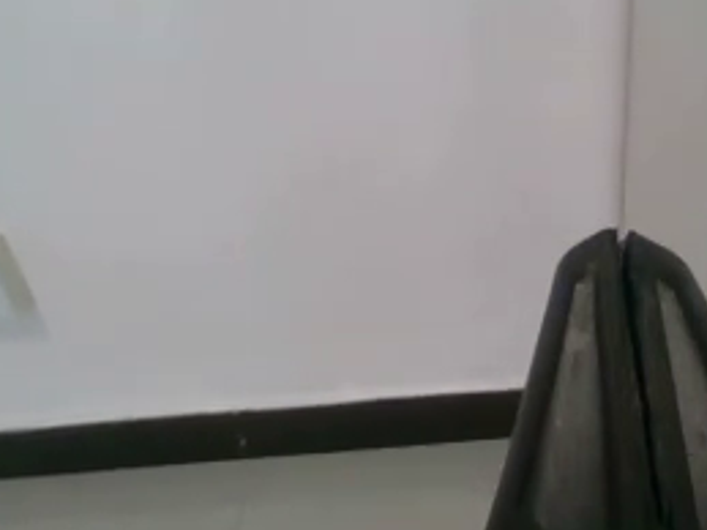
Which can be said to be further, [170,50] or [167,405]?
[167,405]

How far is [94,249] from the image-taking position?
2.626ft

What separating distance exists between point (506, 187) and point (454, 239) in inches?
2.65

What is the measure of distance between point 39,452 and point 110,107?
1.243 ft

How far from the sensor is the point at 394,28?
0.672 metres

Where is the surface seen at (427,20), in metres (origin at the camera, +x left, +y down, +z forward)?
(-0.056, -0.181, 0.667)

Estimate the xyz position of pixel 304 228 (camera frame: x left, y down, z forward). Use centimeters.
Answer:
(3.7, -3.1, 77.7)

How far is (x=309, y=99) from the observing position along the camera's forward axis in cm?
70.9

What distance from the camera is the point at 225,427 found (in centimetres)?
90.3

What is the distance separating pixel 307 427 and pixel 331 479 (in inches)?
2.26

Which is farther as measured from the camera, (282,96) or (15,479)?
(15,479)

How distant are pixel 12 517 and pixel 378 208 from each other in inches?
18.98

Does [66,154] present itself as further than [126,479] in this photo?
No

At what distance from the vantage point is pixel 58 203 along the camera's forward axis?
0.776 meters

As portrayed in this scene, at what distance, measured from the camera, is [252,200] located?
2.506 ft

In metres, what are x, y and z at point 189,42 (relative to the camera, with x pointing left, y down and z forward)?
(0.113, -0.161, 0.690)

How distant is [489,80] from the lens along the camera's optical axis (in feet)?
2.255

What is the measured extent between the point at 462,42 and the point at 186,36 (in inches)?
7.83

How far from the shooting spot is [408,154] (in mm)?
729

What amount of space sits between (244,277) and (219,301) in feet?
0.118

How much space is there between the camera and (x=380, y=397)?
88.6 centimetres
